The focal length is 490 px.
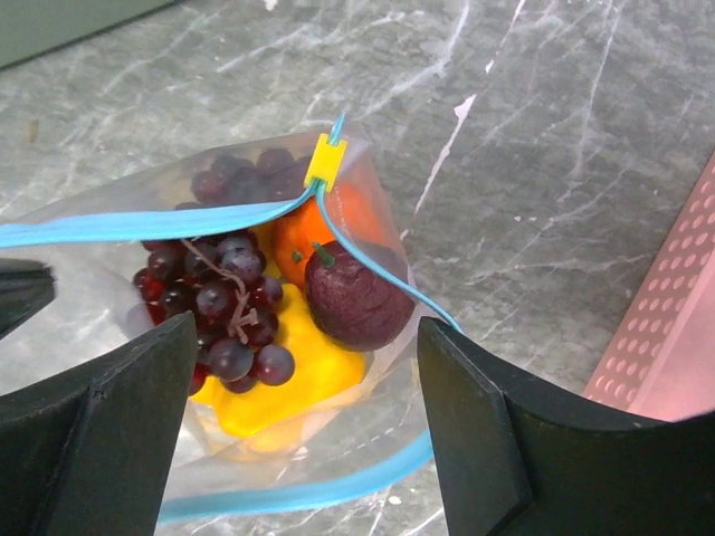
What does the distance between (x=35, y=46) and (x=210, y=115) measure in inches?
6.19

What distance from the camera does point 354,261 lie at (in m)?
0.233

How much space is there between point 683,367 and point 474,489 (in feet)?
1.076

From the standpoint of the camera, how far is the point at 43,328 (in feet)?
1.259

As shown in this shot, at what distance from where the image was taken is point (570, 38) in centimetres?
36.9

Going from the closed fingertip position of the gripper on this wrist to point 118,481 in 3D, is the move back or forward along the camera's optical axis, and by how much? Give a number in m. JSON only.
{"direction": "back", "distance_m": 0.057}

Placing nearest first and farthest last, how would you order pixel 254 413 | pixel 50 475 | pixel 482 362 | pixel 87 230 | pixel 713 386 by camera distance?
pixel 50 475
pixel 482 362
pixel 87 230
pixel 254 413
pixel 713 386

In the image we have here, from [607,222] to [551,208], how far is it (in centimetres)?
4.0

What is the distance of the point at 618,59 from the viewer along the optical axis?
1.201ft

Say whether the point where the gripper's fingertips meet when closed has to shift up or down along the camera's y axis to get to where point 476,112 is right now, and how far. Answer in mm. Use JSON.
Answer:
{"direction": "up", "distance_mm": 135}

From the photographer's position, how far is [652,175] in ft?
1.184

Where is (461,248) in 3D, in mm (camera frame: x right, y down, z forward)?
(77, -15, 366)

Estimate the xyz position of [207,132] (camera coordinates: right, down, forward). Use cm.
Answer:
(-12.1, -10.9, 38.2)

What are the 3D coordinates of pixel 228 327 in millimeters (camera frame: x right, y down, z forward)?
(-63, 29, 233)

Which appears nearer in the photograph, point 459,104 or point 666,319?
point 666,319

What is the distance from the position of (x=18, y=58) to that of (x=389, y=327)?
39.2cm

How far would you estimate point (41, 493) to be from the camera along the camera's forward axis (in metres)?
0.066

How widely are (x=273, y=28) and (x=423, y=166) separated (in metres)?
0.166

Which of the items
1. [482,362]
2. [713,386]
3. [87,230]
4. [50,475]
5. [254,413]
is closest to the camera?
[50,475]

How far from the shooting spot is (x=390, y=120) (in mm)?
374

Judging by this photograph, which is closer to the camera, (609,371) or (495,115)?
(609,371)

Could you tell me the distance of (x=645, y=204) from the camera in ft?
1.182

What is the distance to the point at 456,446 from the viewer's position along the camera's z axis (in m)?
0.107

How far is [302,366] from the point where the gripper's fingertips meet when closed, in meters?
0.111

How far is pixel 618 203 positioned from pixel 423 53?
182 millimetres

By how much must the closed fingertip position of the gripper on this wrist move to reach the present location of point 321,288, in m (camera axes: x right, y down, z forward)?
(-0.002, -0.008, 0.085)

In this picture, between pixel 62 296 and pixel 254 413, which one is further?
pixel 62 296
